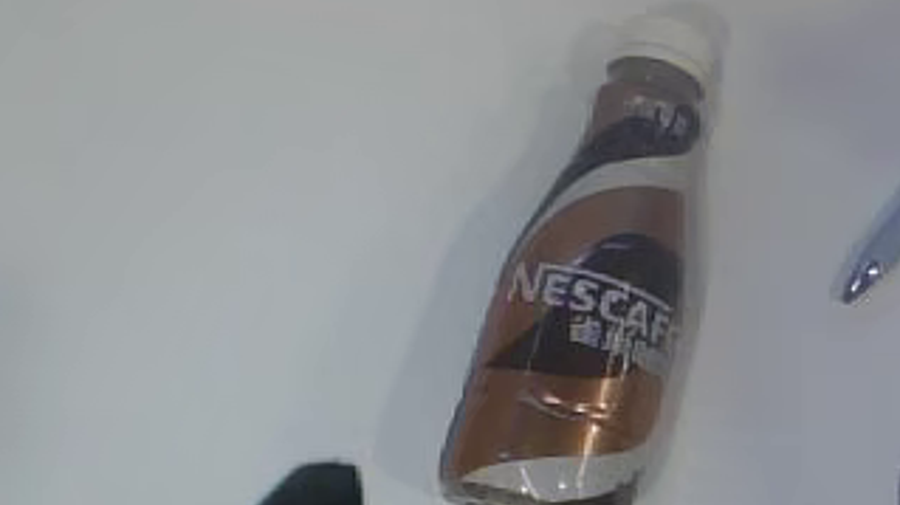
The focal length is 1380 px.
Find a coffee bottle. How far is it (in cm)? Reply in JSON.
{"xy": [588, 308], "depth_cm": 39.5}
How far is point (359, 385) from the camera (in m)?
0.45
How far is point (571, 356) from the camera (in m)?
0.39
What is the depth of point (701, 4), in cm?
48.3
